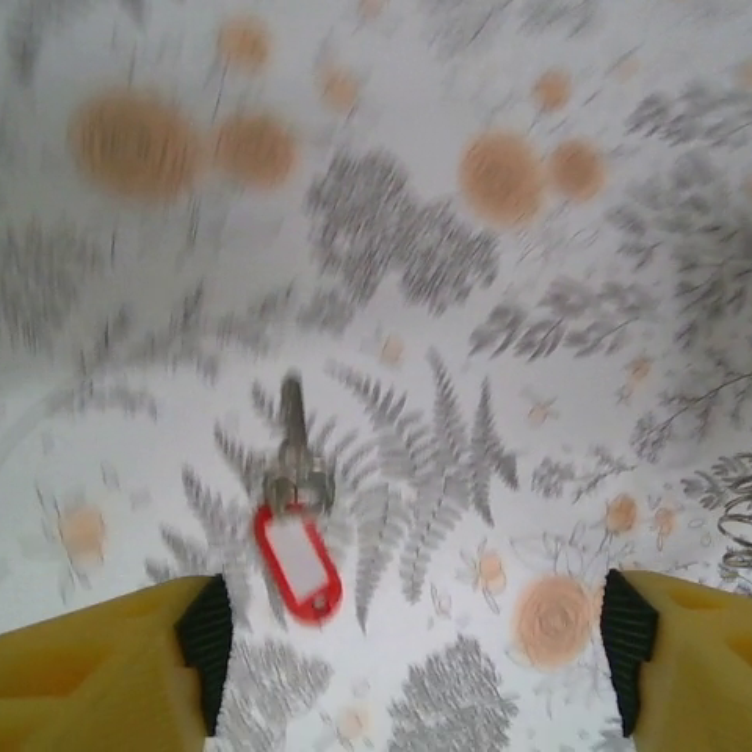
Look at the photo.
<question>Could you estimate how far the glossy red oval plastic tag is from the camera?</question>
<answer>approximately 221 millimetres</answer>
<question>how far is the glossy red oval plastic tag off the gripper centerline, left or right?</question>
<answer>left by 44 millimetres</answer>
